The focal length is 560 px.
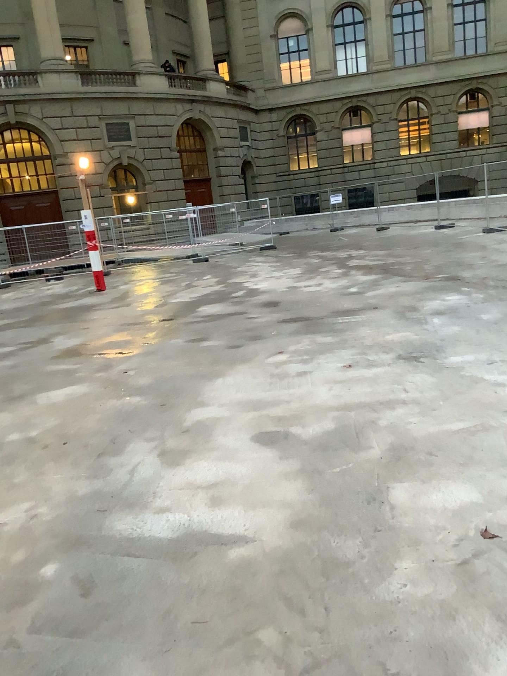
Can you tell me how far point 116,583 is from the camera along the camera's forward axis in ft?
7.84

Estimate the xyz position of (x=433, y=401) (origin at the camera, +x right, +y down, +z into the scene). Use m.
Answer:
(1.23, 0.48, 3.82)

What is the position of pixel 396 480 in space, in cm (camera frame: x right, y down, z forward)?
(74, 77, 287)

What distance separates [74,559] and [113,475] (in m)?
0.78

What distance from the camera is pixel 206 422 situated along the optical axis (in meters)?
3.96

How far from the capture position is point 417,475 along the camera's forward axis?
9.47 feet

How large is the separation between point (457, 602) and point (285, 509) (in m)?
0.94

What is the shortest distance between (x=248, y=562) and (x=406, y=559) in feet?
2.18

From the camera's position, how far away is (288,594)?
2.20 meters

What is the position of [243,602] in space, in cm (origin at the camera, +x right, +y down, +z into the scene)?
(-4, 106, 219)

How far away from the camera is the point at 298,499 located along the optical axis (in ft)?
9.30

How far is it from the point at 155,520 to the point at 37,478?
3.43 ft

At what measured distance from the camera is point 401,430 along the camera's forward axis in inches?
135

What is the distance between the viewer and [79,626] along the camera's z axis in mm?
2168

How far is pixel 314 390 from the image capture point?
434cm

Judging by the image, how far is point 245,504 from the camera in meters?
2.86

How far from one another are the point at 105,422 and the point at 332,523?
2164 mm
